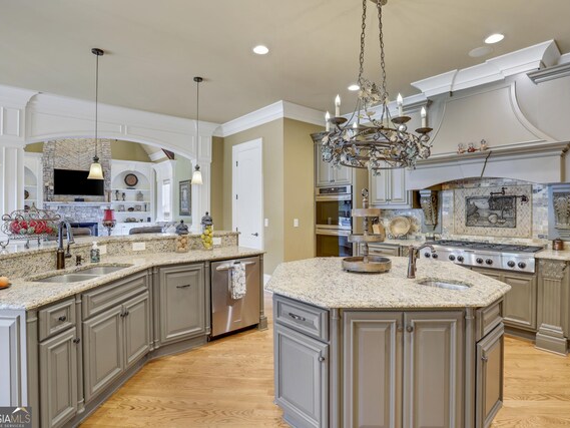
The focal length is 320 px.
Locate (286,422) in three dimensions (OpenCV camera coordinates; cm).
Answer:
(1, 138, 214)

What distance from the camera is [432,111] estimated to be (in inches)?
162

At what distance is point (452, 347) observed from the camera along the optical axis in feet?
5.61

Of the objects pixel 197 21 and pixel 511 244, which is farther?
pixel 511 244

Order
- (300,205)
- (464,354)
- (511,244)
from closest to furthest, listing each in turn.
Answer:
1. (464,354)
2. (511,244)
3. (300,205)

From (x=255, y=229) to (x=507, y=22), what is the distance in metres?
4.15

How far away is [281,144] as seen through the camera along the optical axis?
504 cm

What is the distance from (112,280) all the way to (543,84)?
438 centimetres

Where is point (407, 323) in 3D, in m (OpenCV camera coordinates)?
(0.65, 0.58, 1.72)

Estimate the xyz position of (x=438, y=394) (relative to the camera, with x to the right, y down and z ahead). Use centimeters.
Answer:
(82, 96, 172)

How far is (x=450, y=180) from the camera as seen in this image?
3.96 metres

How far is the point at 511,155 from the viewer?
11.2ft

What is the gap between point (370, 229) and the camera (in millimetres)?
5025

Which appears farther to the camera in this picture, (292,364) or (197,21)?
(197,21)

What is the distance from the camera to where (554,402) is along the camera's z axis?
7.63 ft

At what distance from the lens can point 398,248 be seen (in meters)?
4.26

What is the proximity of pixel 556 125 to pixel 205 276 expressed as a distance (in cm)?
382

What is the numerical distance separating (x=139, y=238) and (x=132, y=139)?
2.69 meters

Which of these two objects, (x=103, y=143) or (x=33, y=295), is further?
(x=103, y=143)

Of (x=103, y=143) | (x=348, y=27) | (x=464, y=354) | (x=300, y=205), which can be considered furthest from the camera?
(x=103, y=143)

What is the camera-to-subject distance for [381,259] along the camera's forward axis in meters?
2.55

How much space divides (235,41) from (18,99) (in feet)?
11.2

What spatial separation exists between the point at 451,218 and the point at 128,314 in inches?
158
